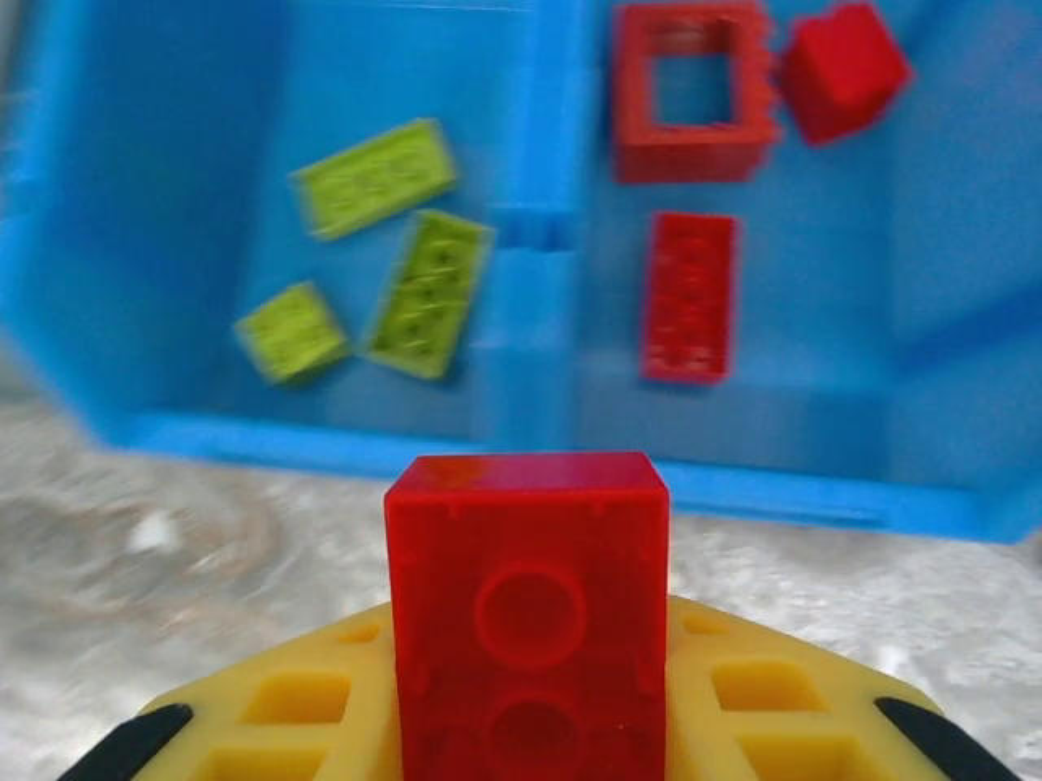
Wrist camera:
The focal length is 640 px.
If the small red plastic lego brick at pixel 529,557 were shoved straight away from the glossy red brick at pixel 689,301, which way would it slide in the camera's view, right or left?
left
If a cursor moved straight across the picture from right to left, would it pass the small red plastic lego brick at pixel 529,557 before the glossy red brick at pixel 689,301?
no
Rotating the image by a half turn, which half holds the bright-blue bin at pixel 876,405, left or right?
left
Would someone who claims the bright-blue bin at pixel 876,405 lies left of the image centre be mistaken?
yes
